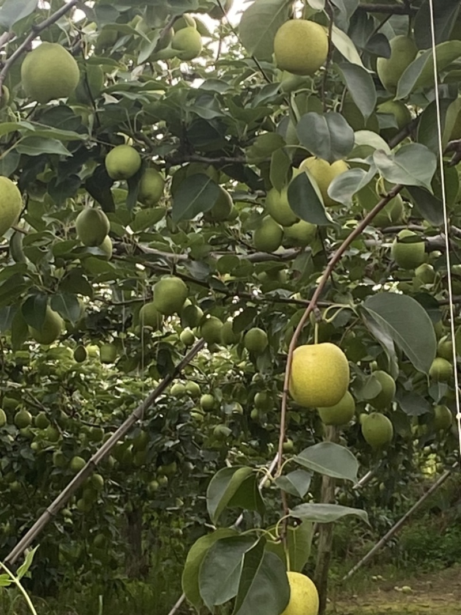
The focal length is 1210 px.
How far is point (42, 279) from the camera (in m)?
2.196
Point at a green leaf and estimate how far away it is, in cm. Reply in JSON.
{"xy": [404, 326], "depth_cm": 145.5}
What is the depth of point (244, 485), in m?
1.338
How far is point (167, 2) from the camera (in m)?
1.721
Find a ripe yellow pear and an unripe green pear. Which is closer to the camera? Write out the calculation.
Ripe yellow pear: pixel (318, 375), depth ≈ 143.6 cm
Unripe green pear: pixel (49, 73), depth ≈ 164.0 cm
Comparison: 143.6 < 164.0
Closer: ripe yellow pear
